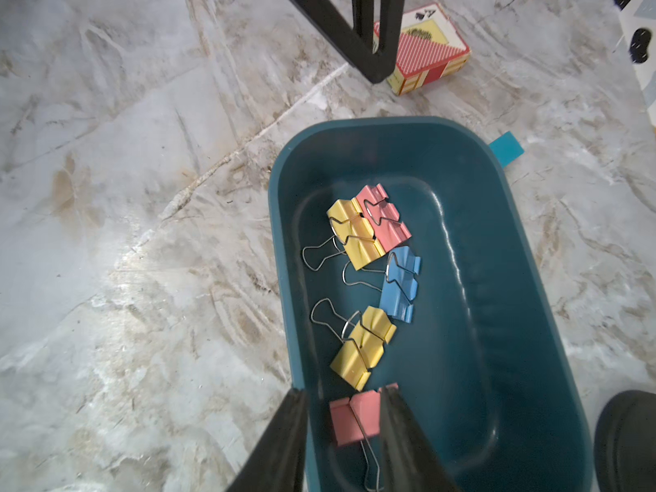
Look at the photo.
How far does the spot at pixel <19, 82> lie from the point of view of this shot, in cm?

22.3

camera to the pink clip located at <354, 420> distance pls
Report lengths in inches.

7.2

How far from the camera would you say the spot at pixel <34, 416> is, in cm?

17.6

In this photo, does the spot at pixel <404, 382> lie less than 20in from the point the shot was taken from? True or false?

true

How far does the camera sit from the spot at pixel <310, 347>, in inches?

7.9

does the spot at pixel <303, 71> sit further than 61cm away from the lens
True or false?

false

